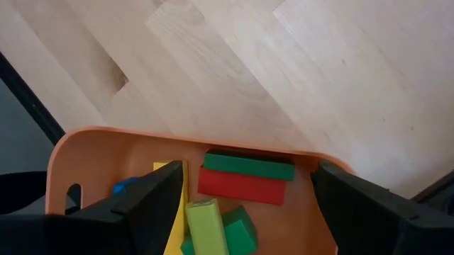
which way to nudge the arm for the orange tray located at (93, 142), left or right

left

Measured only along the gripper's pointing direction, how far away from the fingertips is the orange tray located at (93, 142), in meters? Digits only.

0.062

